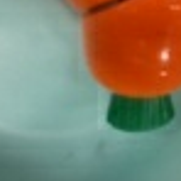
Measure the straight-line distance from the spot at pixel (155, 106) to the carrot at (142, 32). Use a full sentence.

The actual distance between the spot at pixel (155, 106) and the carrot at (142, 32) is close to 2.4 centimeters.

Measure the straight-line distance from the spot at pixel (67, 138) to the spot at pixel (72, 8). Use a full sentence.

The actual distance between the spot at pixel (67, 138) and the spot at pixel (72, 8) is close to 4.5 centimeters.

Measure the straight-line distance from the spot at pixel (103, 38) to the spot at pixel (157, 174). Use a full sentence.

The actual distance between the spot at pixel (103, 38) and the spot at pixel (157, 174) is close to 5.0 centimeters.

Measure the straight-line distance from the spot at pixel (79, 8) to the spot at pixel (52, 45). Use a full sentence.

The actual distance between the spot at pixel (79, 8) and the spot at pixel (52, 45) is close to 2.4 centimeters.

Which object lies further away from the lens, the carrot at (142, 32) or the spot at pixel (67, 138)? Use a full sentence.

Given the carrot at (142, 32) and the spot at pixel (67, 138), the farther one from the lens is the spot at pixel (67, 138).

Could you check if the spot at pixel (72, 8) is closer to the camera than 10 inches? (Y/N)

Y

